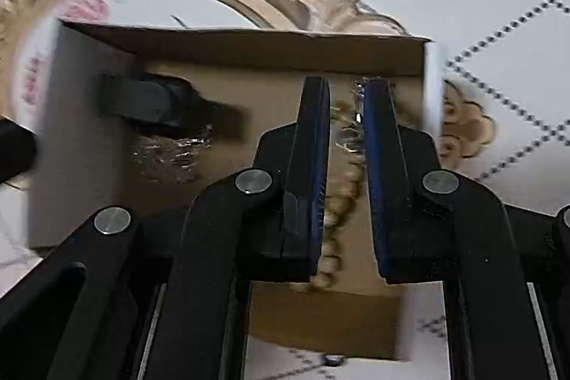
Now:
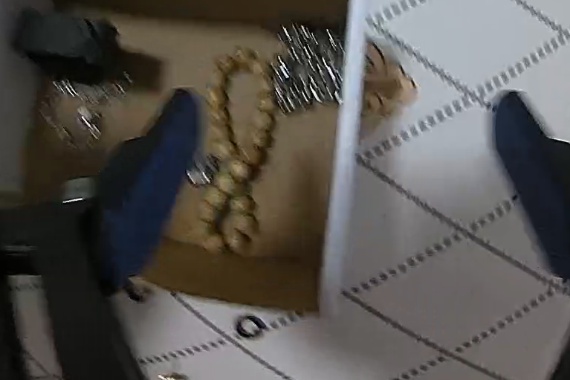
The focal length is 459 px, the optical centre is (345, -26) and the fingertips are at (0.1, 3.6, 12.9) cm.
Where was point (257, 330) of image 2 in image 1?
[342, 359]
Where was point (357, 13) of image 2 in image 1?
[433, 69]
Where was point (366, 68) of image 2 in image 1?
[446, 112]
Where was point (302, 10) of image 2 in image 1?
[381, 64]
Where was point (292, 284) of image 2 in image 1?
[375, 327]
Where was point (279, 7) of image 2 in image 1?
[357, 61]
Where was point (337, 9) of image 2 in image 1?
[414, 64]
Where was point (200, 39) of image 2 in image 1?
[282, 89]
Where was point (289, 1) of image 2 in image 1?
[366, 56]
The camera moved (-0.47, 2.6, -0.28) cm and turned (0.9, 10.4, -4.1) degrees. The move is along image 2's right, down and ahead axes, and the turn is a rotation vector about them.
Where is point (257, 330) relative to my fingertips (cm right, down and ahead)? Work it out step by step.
Same point in image 1: (342, 359)
Lens distortion: too large to triangulate
Estimated depth ~ 16.9 cm
Right of the camera ~ -4.2 cm
Down from the camera ~ 17.1 cm
From the fingertips = (right, down, depth) - fingertips = (-4.2, 17.1, 16.9) - (0.1, 3.6, 12.9) = (-4.3, 13.5, 4.0) cm
Would closing now pinch that exact spot? no
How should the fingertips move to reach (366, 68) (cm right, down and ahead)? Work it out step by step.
Same point in image 1: (446, 112)
Lens distortion: too large to triangulate
Estimated depth ~ 22.3 cm
Right of the camera = (x - centre x) * depth / focal length = (366 - 345) * 22.3 / 459 = 1.0 cm
Down from the camera = (y - centre y) * depth / focal length = (68 - (-26)) * 22.3 / 459 = 4.6 cm
From the fingertips = (right, down, depth) - fingertips = (1.0, 4.6, 22.3) - (0.1, 3.6, 12.9) = (0.9, 1.0, 9.4) cm
Would closing now pinch that exact spot? no
